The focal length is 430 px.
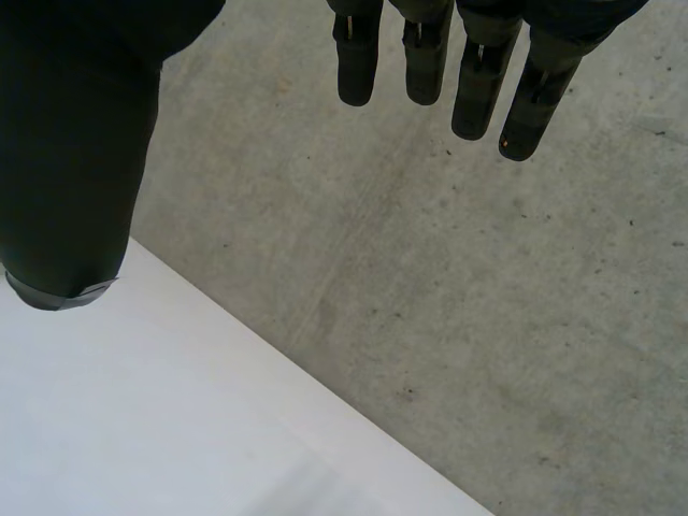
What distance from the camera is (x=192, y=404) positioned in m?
0.48

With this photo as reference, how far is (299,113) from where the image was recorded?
754 millimetres

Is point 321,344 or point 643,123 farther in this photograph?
point 321,344

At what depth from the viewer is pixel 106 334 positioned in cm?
52.1

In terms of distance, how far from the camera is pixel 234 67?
0.81m

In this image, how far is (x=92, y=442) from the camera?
1.195 feet

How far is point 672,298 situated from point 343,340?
1.510 ft

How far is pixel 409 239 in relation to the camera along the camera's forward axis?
67.1cm

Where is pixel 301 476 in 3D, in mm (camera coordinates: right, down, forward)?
(-42, 244, 462)

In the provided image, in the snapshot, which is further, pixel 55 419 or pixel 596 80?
pixel 596 80

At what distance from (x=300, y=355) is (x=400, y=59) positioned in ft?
1.71

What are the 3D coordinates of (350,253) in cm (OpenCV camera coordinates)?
(1.8, -0.2, 70.6)

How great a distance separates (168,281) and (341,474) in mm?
471

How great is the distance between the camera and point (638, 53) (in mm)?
565

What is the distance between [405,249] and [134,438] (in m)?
0.44

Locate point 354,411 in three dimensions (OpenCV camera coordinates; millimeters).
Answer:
(22, 250, 676)

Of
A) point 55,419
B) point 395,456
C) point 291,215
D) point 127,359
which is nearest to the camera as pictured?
point 55,419

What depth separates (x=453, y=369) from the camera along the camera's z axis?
63.6 cm

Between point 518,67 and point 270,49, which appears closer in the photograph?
point 518,67

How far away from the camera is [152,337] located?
0.57 metres

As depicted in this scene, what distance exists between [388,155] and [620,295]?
388mm

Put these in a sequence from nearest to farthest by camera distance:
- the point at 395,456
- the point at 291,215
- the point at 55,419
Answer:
the point at 55,419
the point at 395,456
the point at 291,215

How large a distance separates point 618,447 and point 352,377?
37.9cm
